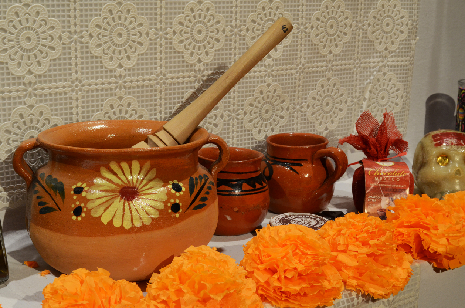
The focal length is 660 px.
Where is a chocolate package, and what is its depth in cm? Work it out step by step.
Location: (378, 165)
Opposite edges: (369, 111), (382, 218)
Size in the image = √((382 - 369)² + (218 - 111)²) = 108 px
Physical size ≈ 14.1 cm
Distance = focal length × physical size / size in the image = 660 × 14.1 / 108 = 86.2 cm
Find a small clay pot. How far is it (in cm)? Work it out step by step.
Location: (238, 190)
Opposite edges: (232, 147), (246, 232)
Size in the image = √((246 - 232)² + (232 - 147)²) = 86 px
Physical size ≈ 10.4 cm
Distance = focal length × physical size / size in the image = 660 × 10.4 / 86 = 79.8 cm
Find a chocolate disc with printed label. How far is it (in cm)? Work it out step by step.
Location: (299, 220)
Opposite edges: (270, 219), (328, 220)
Size in the image = √((328 - 270)² + (220 - 219)²) = 58 px
Physical size ≈ 7.1 cm
Distance = focal length × physical size / size in the image = 660 × 7.1 / 58 = 80.8 cm
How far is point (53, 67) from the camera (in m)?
0.764
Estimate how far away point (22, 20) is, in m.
0.737
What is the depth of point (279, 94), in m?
0.928
